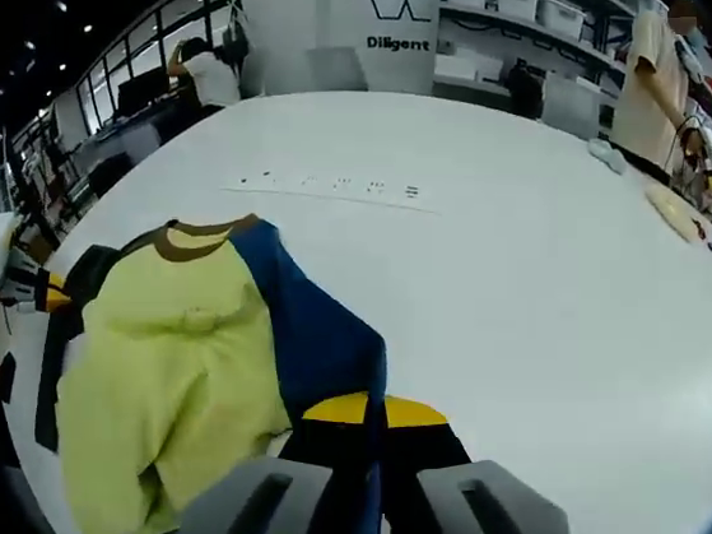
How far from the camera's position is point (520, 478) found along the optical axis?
10.4cm

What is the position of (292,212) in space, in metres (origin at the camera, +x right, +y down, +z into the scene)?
(-0.070, -0.060, 0.284)

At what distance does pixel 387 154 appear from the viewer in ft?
1.226

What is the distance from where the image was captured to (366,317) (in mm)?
193

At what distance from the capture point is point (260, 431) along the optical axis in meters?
0.135

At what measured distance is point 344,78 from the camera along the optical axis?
4.911 ft

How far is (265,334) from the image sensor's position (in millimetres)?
178

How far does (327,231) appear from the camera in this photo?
26.0cm

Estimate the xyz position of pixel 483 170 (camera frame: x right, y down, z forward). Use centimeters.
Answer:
(18.5, -14.4, 34.5)

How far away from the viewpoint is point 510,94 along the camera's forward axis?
4.200 ft

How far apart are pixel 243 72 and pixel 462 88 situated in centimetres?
161.6

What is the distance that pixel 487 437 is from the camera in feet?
0.420

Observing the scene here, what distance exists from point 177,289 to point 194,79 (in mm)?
1870

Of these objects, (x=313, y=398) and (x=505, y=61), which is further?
(x=505, y=61)

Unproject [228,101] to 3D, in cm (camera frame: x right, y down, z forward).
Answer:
(-87.9, -112.5, 142.4)

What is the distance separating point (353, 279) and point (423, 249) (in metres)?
0.072

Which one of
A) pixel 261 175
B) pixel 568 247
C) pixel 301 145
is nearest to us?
pixel 568 247

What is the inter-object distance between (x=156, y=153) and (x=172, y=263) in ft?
1.816

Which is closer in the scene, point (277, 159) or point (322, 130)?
point (277, 159)

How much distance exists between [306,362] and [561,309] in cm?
21.4

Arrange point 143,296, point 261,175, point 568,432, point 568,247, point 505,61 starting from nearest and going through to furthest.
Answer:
1. point 568,432
2. point 143,296
3. point 568,247
4. point 261,175
5. point 505,61

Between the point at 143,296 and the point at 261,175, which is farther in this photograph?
the point at 261,175

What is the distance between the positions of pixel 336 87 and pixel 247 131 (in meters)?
1.335
